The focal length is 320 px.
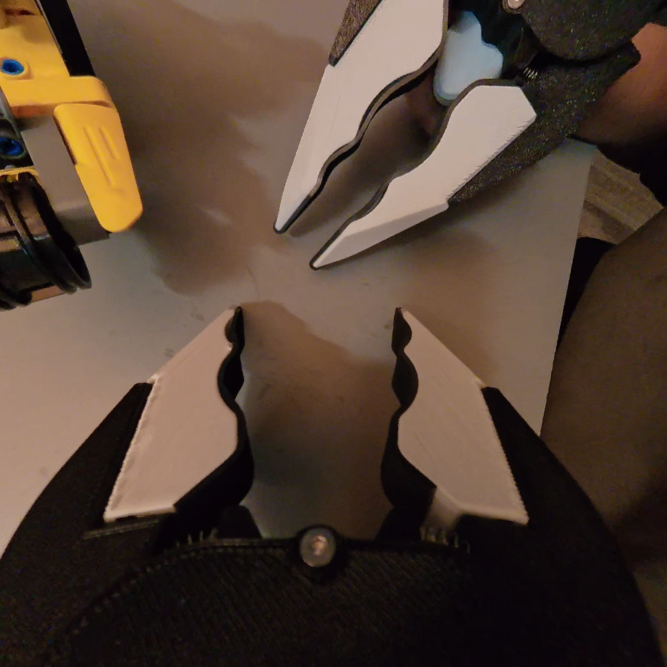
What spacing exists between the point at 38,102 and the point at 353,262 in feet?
0.429

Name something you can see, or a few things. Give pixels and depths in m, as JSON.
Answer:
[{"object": "grey table", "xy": [45, 375], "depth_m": 0.123}]

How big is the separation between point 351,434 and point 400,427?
76 mm

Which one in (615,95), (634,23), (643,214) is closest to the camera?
(634,23)

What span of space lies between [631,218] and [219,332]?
1983 millimetres

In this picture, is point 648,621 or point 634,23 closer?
point 648,621

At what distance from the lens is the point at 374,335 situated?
0.550ft

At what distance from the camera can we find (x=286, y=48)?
0.695 feet

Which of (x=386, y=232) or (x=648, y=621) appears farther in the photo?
(x=386, y=232)

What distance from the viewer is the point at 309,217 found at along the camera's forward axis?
0.179 m

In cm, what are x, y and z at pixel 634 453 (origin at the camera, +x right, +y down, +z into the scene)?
(13.6, 5.5, 14.8)

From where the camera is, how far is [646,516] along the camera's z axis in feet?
0.442

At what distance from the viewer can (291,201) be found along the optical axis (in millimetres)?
144

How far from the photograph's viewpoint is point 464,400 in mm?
87

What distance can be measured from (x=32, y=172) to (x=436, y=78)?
0.158m

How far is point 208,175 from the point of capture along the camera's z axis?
0.170 metres

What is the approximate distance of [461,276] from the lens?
195 millimetres

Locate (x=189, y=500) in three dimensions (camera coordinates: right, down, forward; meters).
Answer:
(-0.028, 0.033, 0.061)
